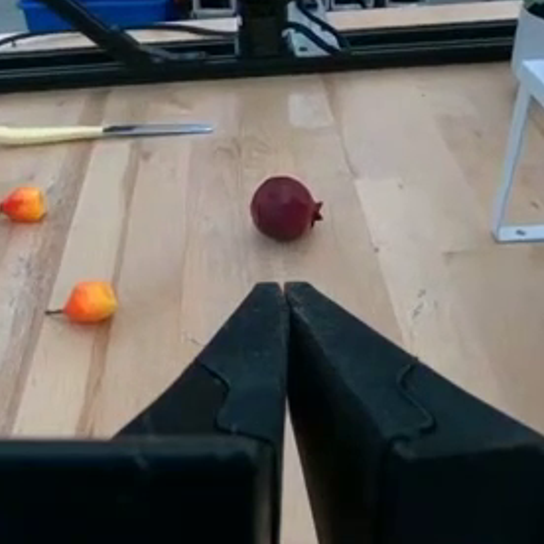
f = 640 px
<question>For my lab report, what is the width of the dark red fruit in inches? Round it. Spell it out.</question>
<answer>Two inches.</answer>
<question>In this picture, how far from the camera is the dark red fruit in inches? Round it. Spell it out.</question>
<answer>Eighteen inches.</answer>
